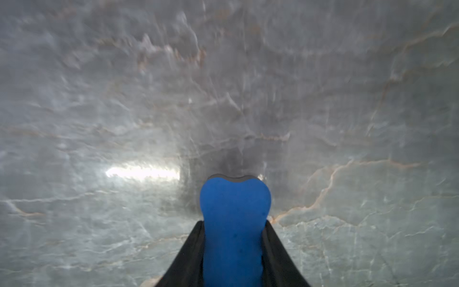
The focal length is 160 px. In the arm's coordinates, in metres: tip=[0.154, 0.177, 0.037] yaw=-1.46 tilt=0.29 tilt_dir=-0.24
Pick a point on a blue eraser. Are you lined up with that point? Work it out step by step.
Blue eraser: pixel (234, 199)
Going straight down, the gripper lands at: (231, 231)
Gap right in the image ≈ 0.001 m
Gap up in the image ≈ 0.024 m
Image right, in the arm's axes = (cos(yaw), sin(yaw)) = (cos(-1.46), sin(-1.46)) = (0.111, -0.994)
Image up, in the arm's axes = (-sin(yaw), cos(yaw)) = (0.994, 0.111)
Move = gap right × image right + gap up × image up = 0.001 × (0.111, -0.994) + 0.024 × (0.994, 0.111) = (0.024, 0.002) m
Goal = tip + move = (0.154, 0.177) + (0.024, 0.002) = (0.178, 0.179) m
Length of the move = √(0.024² + 0.002²) = 0.024 m
Lined up (within 0.02 m)? 0.024 ≥ 0.02, so no
